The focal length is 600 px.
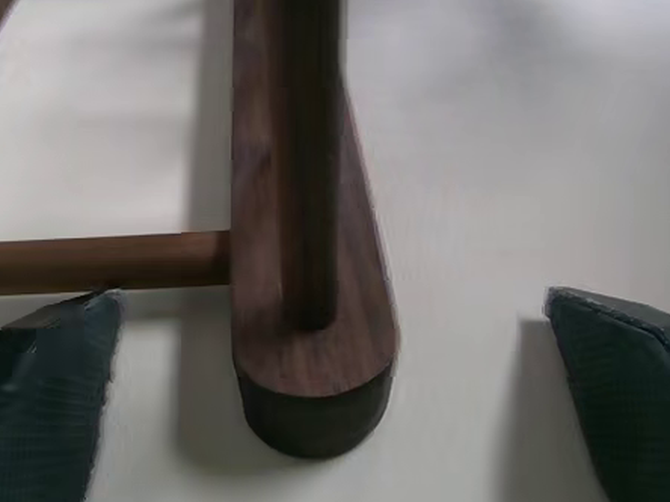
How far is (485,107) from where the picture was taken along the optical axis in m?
0.152

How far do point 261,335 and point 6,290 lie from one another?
0.050 metres

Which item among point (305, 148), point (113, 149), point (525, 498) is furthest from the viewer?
point (113, 149)

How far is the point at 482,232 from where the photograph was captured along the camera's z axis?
0.124 metres

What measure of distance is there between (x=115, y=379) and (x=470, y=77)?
0.385ft

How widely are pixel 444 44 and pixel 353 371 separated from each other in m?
0.121

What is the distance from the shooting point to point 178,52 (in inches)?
6.82

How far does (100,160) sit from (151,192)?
1.9 cm

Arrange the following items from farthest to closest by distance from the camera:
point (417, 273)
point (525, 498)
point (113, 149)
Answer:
point (113, 149), point (417, 273), point (525, 498)

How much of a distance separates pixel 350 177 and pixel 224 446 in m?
0.050

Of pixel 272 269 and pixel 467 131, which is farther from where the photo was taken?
pixel 467 131

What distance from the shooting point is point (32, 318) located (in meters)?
0.080

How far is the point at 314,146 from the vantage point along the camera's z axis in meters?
0.065

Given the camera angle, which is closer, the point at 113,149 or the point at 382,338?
the point at 382,338

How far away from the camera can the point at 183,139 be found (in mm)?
145

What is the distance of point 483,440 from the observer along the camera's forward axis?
9.5 cm

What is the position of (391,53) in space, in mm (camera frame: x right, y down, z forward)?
(15, -55, 168)

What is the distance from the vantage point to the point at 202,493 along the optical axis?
0.285 feet

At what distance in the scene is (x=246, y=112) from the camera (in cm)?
11.4

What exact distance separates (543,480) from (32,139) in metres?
0.137

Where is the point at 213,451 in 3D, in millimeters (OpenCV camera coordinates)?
(-19, 31, 91)

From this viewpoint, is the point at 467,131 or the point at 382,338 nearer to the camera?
the point at 382,338

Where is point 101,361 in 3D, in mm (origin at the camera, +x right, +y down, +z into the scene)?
(-37, 17, 90)
